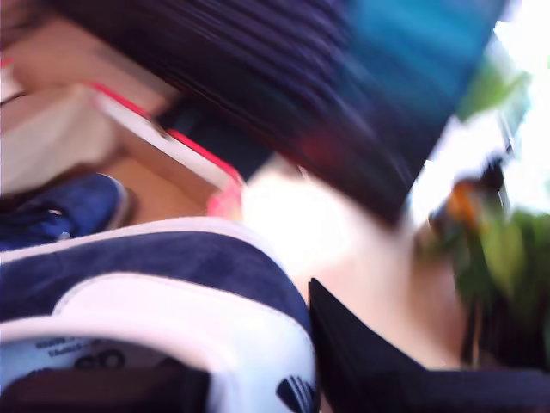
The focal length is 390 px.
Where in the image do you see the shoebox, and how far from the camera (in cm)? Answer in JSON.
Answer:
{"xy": [173, 142], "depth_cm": 41.1}

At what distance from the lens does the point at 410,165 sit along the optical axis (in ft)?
1.094

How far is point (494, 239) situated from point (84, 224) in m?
0.393

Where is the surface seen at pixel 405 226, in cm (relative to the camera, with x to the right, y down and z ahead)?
(15.8, 2.6, 49.5)

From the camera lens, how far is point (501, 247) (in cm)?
34.7

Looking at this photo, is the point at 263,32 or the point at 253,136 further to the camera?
the point at 253,136

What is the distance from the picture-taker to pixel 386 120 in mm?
319

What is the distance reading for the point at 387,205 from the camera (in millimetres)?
369

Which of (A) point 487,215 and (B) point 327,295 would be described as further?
(A) point 487,215

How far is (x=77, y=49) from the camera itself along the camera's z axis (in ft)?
2.134

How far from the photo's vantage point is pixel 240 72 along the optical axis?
37.1 centimetres

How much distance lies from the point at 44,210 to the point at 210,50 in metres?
0.229

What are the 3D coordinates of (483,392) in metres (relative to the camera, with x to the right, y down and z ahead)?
(0.028, 0.025, 0.054)

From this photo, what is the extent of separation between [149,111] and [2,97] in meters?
0.191

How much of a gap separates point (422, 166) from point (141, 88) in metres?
0.458

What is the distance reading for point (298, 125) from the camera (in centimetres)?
36.9

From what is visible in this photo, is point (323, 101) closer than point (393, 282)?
Yes

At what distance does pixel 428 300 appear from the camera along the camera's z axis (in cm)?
44.4
